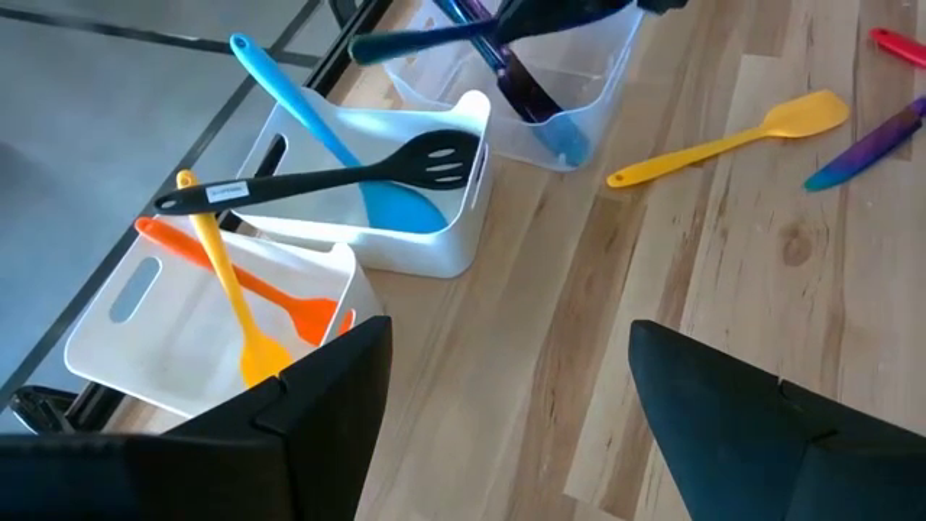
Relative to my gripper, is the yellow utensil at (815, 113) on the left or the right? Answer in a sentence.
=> To bring the tool in line with the yellow utensil at (815, 113), nudge it right.
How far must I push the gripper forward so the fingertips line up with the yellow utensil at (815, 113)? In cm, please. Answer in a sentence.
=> The approach depth from the fingertips to the yellow utensil at (815, 113) is about 32cm.
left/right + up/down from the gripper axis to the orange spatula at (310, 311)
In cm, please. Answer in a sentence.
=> It's 13cm to the left and 10cm down in the gripper's frame.
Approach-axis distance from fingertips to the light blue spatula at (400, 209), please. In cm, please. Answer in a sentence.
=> The approach-axis offset between the TCP and the light blue spatula at (400, 209) is 28cm.
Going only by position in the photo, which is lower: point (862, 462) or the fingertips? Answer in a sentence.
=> In the photo, point (862, 462) appears lower than the fingertips.
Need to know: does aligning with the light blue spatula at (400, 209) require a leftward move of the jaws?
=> yes
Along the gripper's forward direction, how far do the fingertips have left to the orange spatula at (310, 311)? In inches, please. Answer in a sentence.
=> Projected onto the approach axis, the distance from the fingertips to the orange spatula at (310, 311) comes to 9in.
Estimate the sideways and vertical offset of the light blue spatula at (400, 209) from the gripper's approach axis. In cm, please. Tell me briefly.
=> Move the gripper 7cm to the left and 3cm down.
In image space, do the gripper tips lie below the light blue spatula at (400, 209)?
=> Yes.
